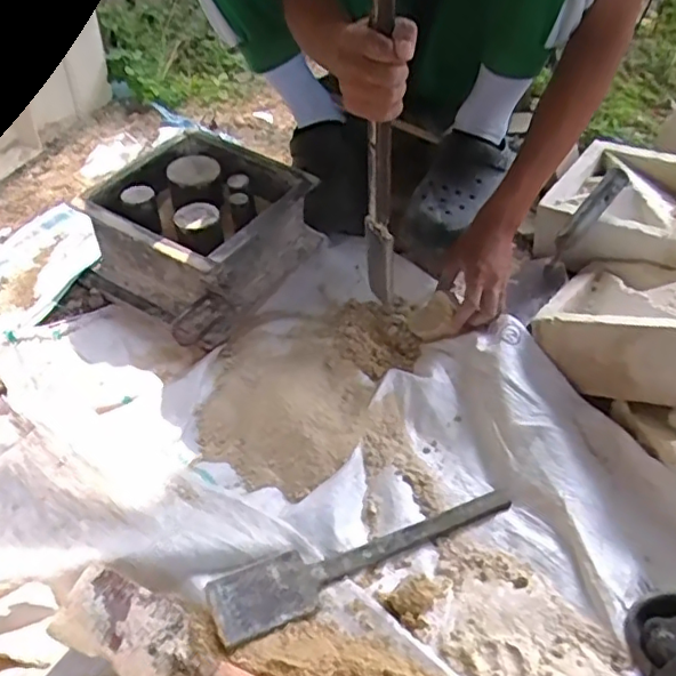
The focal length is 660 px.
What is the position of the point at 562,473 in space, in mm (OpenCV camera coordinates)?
(240, 145, 708)

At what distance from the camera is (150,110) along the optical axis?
48.08 inches

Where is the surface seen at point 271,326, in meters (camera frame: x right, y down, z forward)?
(-0.090, -0.016, 0.889)

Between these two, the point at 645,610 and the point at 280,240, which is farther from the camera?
the point at 280,240

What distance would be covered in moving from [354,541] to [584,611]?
22.8 cm

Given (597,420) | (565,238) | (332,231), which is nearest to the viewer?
(597,420)

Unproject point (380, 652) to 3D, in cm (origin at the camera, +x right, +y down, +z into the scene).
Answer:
(3.9, 28.4, 59.7)

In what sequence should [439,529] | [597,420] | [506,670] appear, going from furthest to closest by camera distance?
[597,420] > [439,529] > [506,670]

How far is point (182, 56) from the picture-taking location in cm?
136.8

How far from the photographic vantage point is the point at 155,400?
0.790 m

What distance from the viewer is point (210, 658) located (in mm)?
588

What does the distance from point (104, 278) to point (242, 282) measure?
0.646 feet

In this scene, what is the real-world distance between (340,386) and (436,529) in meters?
0.210

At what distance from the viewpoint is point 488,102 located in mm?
906

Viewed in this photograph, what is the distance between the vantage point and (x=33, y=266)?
3.081ft

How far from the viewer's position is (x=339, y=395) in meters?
0.794

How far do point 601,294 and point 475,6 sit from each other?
39.1cm

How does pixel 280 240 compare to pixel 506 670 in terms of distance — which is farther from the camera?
pixel 280 240

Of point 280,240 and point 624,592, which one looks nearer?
point 624,592

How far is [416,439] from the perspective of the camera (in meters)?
0.772

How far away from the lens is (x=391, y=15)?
57.9 cm

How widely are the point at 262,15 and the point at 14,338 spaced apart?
0.518 m

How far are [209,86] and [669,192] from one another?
0.869m
